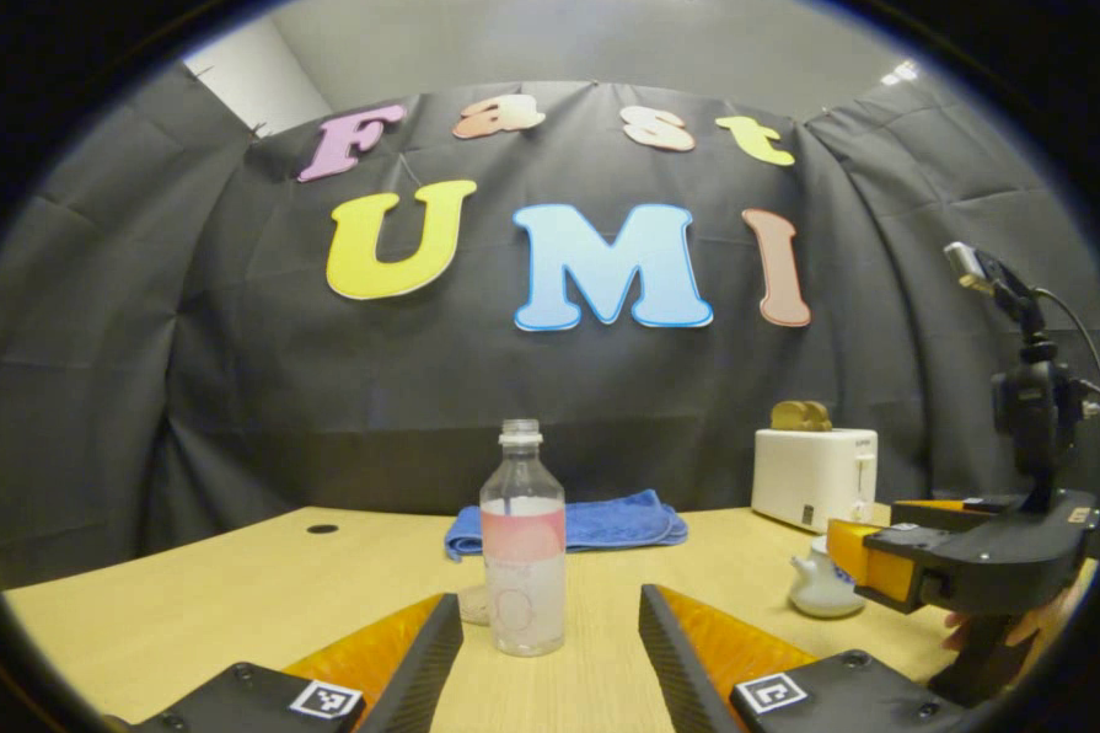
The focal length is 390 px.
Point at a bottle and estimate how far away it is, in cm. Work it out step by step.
Location: (522, 493)
Opposite edges: (483, 539), (564, 536)
Span in pixels = √((564 − 483)² + (539 − 536)²) = 81 px
Actual span ≈ 5.7 cm
Distance from the camera = focal length × actual span / span in pixels = 390 × 5.7 / 81 = 27.4 cm
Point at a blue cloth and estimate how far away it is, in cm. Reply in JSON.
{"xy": [632, 520], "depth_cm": 55.8}
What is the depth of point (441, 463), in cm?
72.9
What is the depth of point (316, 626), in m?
0.286
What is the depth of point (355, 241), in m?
0.726
